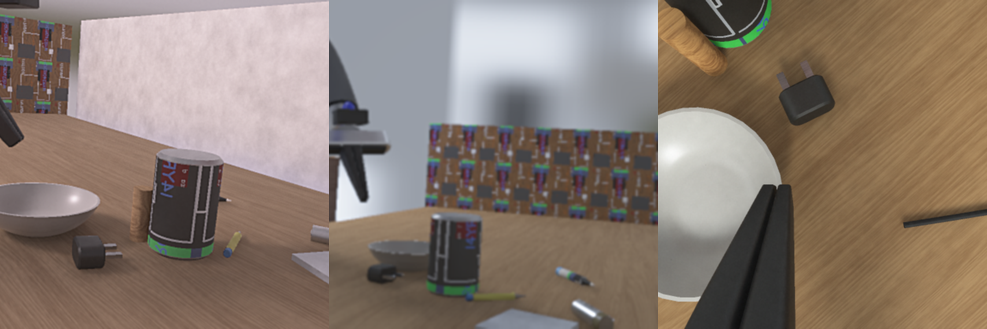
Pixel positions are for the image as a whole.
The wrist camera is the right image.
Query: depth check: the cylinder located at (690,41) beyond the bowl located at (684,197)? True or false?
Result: False.
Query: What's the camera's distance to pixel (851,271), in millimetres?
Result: 224 millimetres.
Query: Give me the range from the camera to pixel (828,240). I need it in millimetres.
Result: 228 millimetres.
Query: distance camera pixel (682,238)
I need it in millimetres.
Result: 236 millimetres.
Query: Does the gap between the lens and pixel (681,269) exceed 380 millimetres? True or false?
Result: False.
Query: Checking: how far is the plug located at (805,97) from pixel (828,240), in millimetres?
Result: 118 millimetres.
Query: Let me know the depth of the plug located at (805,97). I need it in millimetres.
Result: 214 millimetres.
